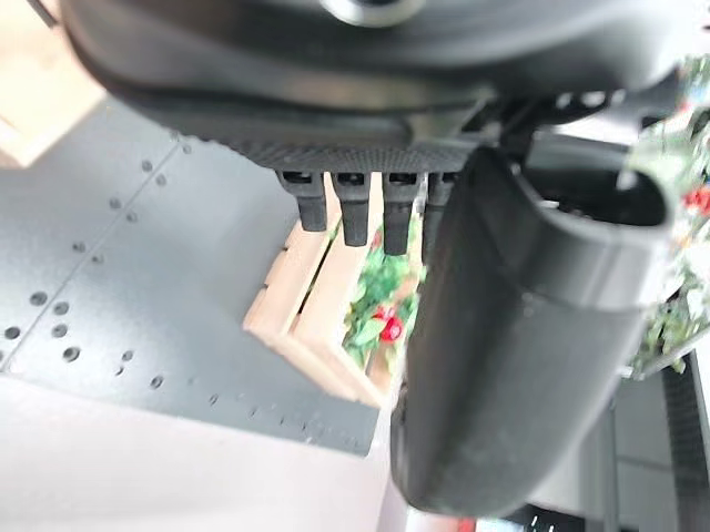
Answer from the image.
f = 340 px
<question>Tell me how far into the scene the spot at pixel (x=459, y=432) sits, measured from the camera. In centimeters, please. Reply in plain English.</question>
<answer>The distance from the camera to the spot at pixel (x=459, y=432) comes out to 6.7 cm.</answer>
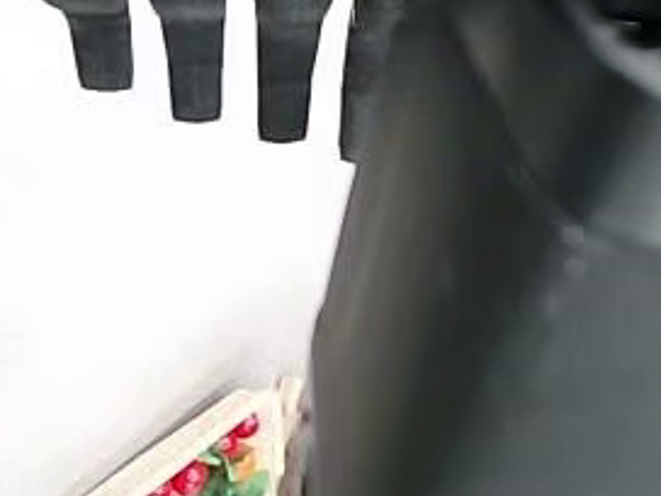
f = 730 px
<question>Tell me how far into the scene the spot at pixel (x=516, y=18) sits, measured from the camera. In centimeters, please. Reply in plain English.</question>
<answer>The distance from the camera to the spot at pixel (x=516, y=18) comes out to 5.6 cm.</answer>
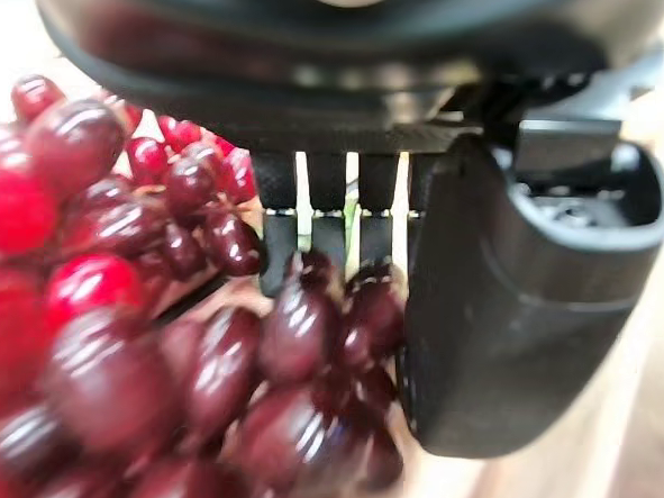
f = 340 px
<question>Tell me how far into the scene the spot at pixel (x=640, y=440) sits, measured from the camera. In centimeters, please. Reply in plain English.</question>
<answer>The distance from the camera to the spot at pixel (x=640, y=440) comes out to 12.0 cm.</answer>
